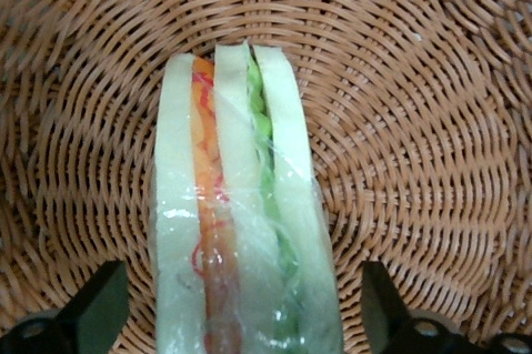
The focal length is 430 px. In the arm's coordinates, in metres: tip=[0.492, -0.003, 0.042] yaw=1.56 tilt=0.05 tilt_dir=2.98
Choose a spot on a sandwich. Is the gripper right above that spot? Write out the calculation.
Sandwich: at (243, 228)
Going straight down, the gripper lands at: (247, 271)
Offset right in the picture ~ 0.002 m
Offset up in the picture ~ 0.029 m
Picture right, in the arm's axes = (cos(yaw), sin(yaw)) = (cos(1.56), sin(1.56)) = (0.011, 1.000)
Picture up, in the arm's axes = (-sin(yaw), cos(yaw)) = (-1.000, 0.011)
Move = offset right * picture right + offset up * picture up = 0.002 * (0.011, 1.000) + 0.029 * (-1.000, 0.011) = (-0.029, 0.002) m
Goal = tip + move = (0.492, -0.003) + (-0.029, 0.002) = (0.463, -0.001) m
Length of the move = sqrt((-0.029)**2 + 0.002**2) = 0.029 m
Lined up (within 0.02 m)? 0.029 >= 0.02, so no
